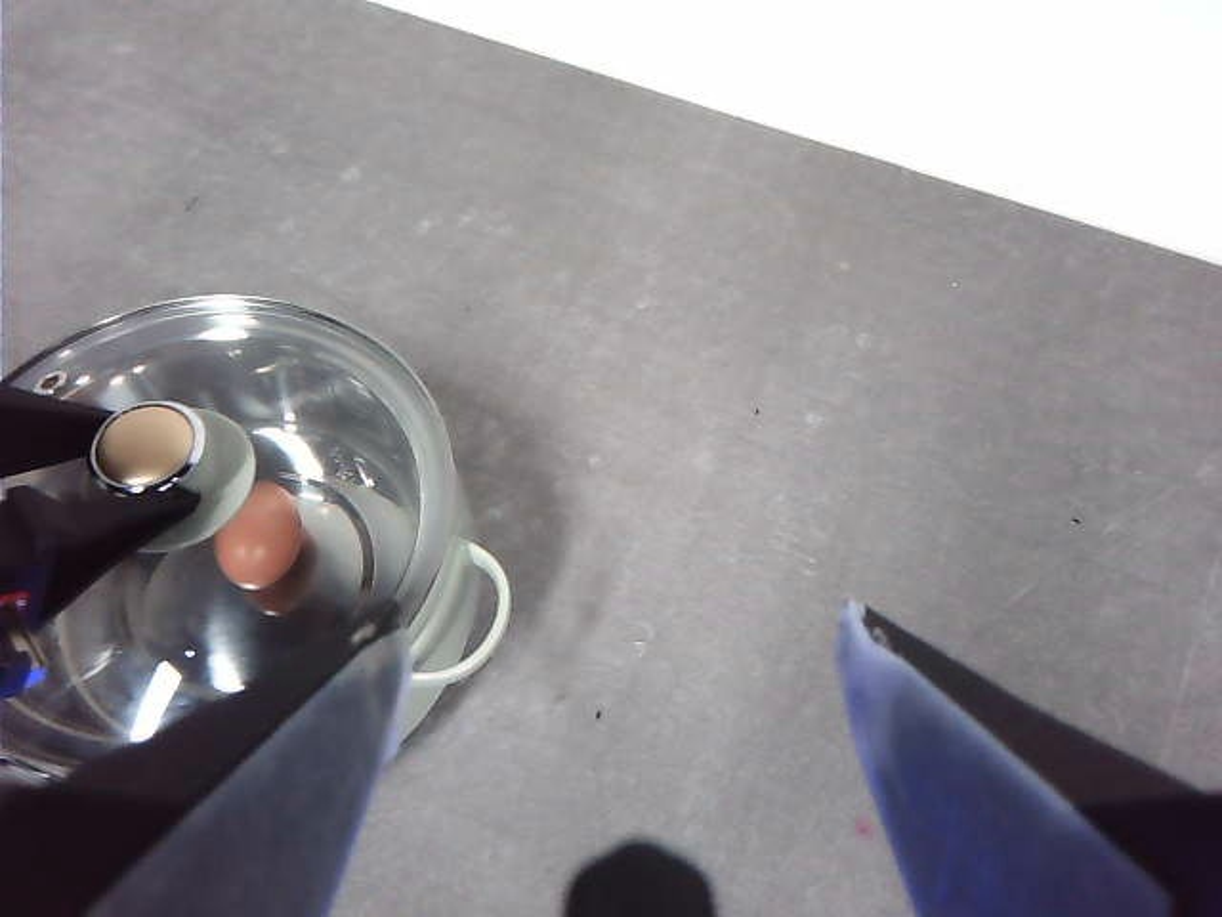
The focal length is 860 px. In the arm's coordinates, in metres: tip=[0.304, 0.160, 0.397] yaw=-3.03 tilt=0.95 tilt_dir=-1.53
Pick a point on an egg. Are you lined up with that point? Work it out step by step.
Egg: at (256, 545)
Going straight down, the gripper lands at: (543, 897)
Gap right in the image ≈ -0.141 m
Gap up in the image ≈ 0.124 m
Image right, in the arm's axes = (cos(yaw), sin(yaw)) = (cos(-3.03), sin(-3.03)) = (-0.994, -0.111)
Image up, in the arm's axes = (-sin(yaw), cos(yaw)) = (0.111, -0.994)
Move = gap right · image right + gap up · image up = -0.141 · (-0.994, -0.111) + 0.124 · (0.111, -0.994) = (0.154, -0.108) m
Goal = tip + move = (0.304, 0.160) + (0.154, -0.108) = (0.458, 0.052) m
Length of the move = √(0.154² + (-0.108)²) = 0.188 m
Lined up (within 0.02 m)? 0.188 ≥ 0.02, so no
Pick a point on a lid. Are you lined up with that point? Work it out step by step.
Lid: at (252, 402)
Going straight down, the gripper lands at: (543, 897)
Gap right in the image ≈ -0.170 m
Gap up in the image ≈ 0.217 m
Image right, in the arm's axes = (cos(yaw), sin(yaw)) = (cos(-3.03), sin(-3.03)) = (-0.994, -0.111)
Image up, in the arm's axes = (-sin(yaw), cos(yaw)) = (0.111, -0.994)
Move = gap right · image right + gap up · image up = -0.170 · (-0.994, -0.111) + 0.217 · (0.111, -0.994) = (0.193, -0.197) m
Goal = tip + move = (0.304, 0.160) + (0.193, -0.197) = (0.497, -0.037) m
Length of the move = √(0.193² + (-0.197)²) = 0.276 m
Lined up (within 0.02 m)? 0.276 ≥ 0.02, so no
